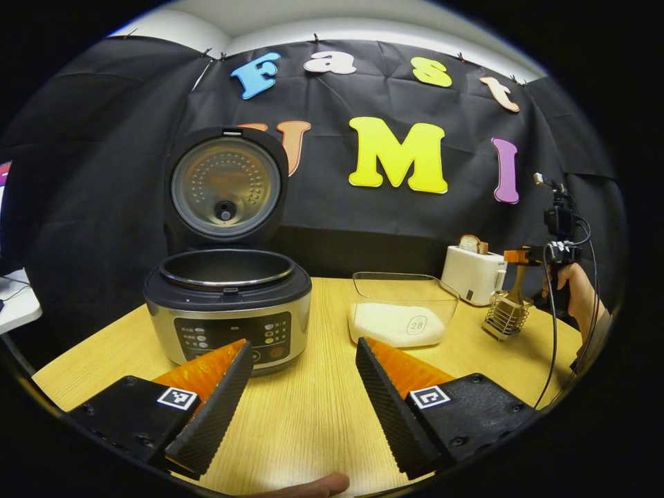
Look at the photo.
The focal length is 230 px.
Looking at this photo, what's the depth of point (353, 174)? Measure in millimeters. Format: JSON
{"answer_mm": 662}

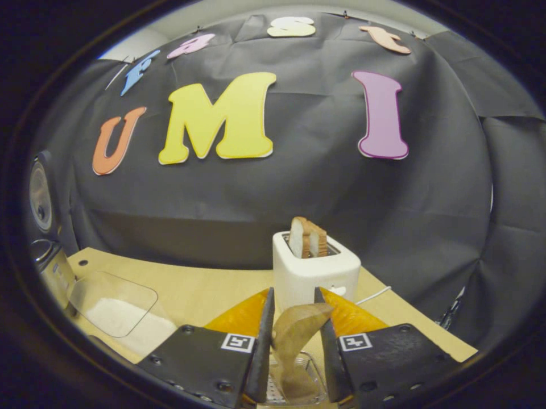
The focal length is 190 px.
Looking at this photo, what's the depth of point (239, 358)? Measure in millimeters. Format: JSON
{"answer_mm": 46}

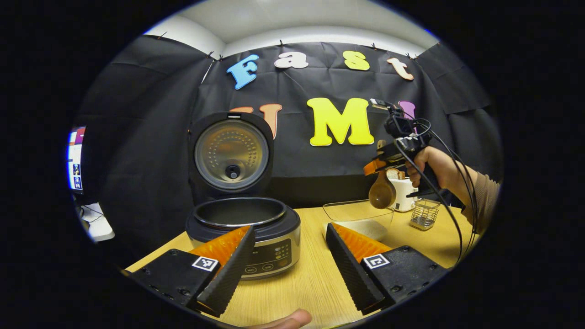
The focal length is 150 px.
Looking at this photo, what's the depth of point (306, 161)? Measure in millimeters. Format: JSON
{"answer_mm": 685}

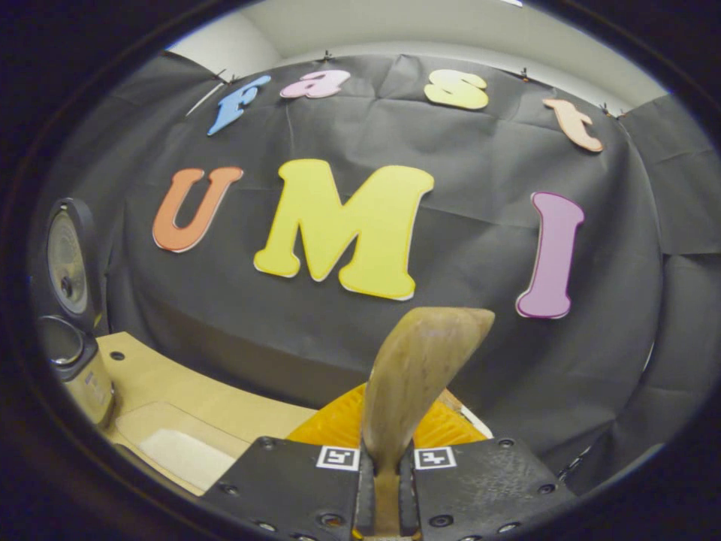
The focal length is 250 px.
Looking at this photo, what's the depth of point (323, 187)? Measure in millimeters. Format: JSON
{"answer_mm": 525}

